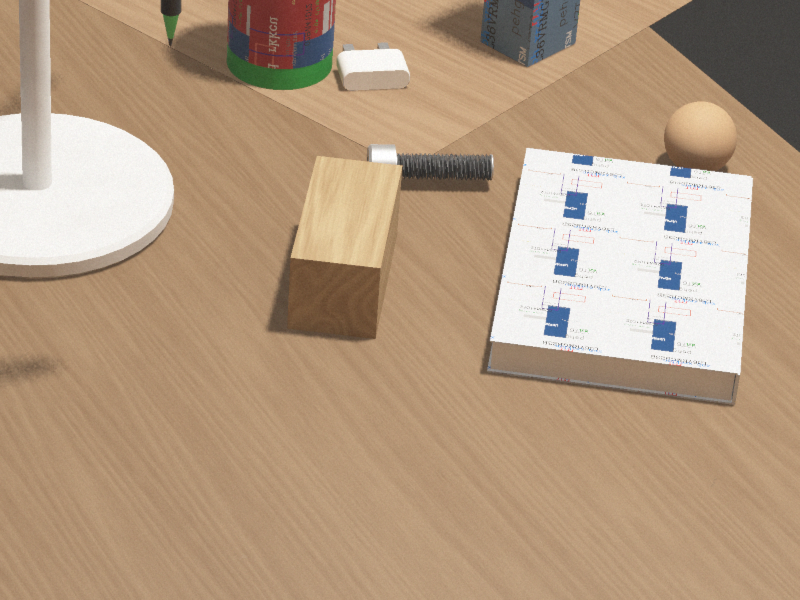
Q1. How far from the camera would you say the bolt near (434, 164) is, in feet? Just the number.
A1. 5.3

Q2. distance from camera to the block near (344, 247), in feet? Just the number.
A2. 4.9

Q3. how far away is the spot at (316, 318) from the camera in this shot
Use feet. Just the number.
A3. 4.9

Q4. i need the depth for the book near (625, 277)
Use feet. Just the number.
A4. 5.0

